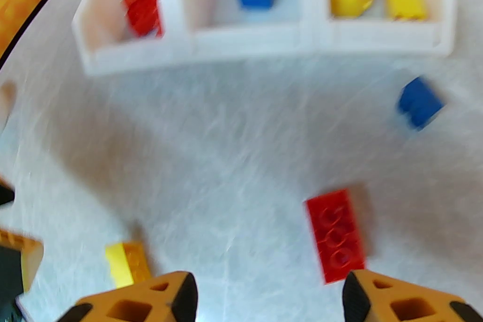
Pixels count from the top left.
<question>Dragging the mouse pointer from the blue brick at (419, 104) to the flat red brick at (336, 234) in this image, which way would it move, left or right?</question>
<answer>Left</answer>
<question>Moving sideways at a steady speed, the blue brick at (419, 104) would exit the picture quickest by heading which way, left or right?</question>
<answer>Right</answer>
